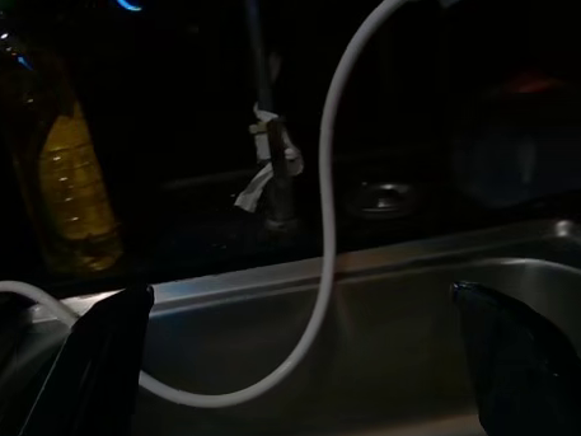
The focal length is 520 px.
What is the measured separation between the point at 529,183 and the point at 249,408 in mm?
332

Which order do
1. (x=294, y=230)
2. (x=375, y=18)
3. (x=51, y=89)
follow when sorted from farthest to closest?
(x=294, y=230), (x=51, y=89), (x=375, y=18)

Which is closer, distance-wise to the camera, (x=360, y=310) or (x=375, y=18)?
(x=375, y=18)

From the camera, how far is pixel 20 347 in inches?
16.38

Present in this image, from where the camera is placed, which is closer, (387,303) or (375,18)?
(375,18)

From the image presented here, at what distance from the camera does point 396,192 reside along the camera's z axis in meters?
0.510

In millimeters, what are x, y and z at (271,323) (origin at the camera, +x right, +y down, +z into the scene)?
(-18, 95, 460)

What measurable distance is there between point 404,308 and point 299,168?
0.519 ft

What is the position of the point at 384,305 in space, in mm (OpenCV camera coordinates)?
(83, 79, 463)

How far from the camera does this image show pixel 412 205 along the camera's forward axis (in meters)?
0.495

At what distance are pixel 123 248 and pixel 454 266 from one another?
311 mm

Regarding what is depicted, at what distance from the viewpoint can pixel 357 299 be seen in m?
0.460

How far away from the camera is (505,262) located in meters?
0.459

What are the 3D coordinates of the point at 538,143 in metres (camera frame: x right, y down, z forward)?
(0.219, -0.066, 0.468)

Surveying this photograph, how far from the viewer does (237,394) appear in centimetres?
43.6

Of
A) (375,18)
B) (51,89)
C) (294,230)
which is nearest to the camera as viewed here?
(375,18)

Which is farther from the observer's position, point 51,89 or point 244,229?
point 244,229

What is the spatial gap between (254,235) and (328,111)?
152mm

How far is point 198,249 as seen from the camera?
48.7 cm

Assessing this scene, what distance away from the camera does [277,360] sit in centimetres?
46.8

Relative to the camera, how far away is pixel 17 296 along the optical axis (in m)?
0.448

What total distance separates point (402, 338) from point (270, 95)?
250 millimetres

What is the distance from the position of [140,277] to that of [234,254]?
0.291 feet
